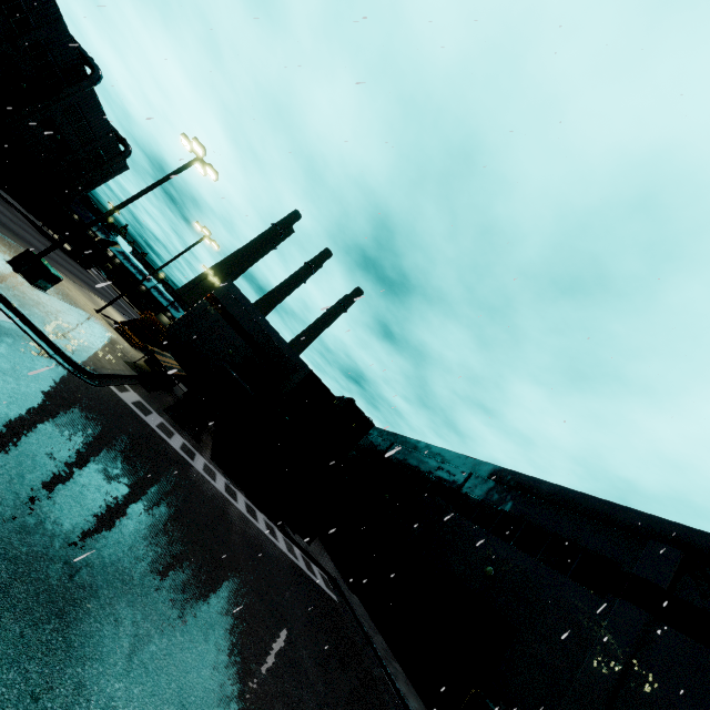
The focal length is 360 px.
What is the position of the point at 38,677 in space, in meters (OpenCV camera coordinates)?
(-3.25, 3.30, 3.64)

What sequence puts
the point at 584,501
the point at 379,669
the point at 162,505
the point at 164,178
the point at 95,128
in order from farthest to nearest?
1. the point at 95,128
2. the point at 164,178
3. the point at 584,501
4. the point at 379,669
5. the point at 162,505

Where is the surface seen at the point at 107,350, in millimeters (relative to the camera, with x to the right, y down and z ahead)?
(-12736, -256, 18234)

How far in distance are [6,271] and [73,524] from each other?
543 inches

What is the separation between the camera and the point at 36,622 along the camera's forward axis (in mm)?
4074

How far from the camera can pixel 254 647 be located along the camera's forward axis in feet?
24.8

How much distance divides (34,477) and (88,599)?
8.13ft

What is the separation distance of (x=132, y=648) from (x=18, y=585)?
1.74 meters

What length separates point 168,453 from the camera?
1362cm

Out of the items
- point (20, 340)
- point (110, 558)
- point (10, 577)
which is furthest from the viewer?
point (20, 340)

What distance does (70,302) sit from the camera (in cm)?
2039

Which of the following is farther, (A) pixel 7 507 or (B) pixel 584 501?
(B) pixel 584 501

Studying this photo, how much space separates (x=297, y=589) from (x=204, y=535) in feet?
17.4

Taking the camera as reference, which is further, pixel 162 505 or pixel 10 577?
pixel 162 505

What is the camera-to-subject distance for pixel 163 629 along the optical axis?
18.7 feet

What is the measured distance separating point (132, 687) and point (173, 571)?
304 cm

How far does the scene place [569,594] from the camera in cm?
1364

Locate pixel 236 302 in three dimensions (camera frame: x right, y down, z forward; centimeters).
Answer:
(-1310, -584, 3938)

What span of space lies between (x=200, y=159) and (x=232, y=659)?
66.5 feet

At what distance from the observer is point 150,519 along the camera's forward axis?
8250 mm

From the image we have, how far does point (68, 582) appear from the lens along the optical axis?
193 inches

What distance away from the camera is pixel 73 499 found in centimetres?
648

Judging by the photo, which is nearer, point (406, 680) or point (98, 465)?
point (98, 465)
